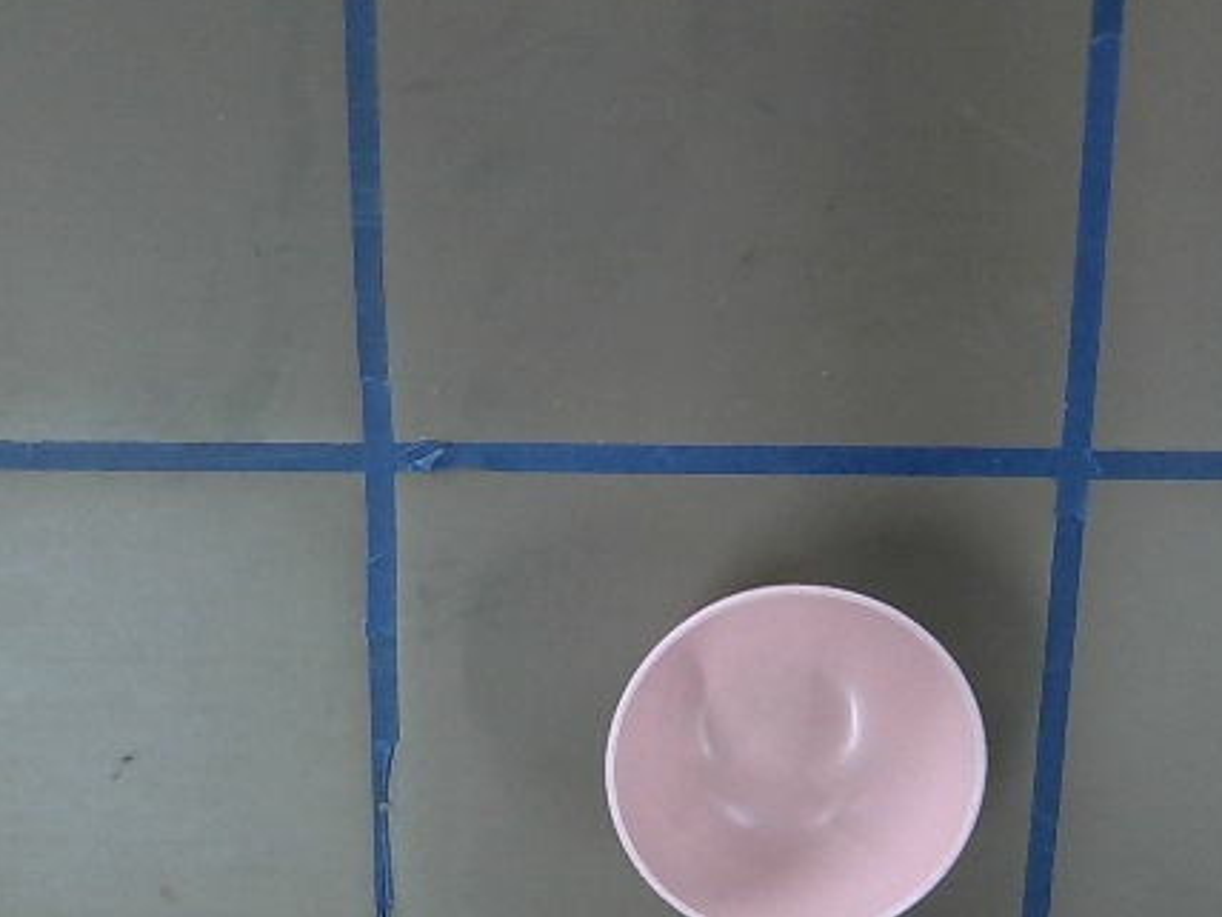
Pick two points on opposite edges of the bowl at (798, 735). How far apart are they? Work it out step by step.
True span ≈ 11.9 cm
Edge pixels: (606, 765), (986, 765)
Span in the image = 986 - 606 = 380 px
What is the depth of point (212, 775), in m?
0.473
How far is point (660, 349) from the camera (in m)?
0.441
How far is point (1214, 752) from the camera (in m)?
0.471
